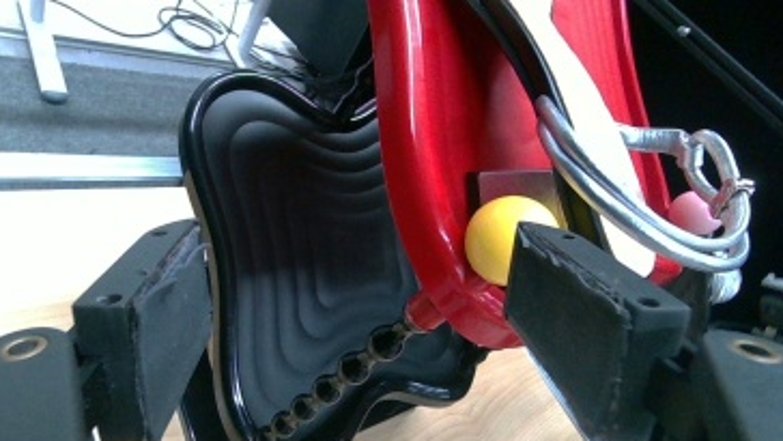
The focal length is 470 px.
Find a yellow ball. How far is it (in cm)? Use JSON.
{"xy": [497, 216], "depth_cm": 16.0}
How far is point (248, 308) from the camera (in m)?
0.34
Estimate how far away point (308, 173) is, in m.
0.39
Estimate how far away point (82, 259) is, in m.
0.45
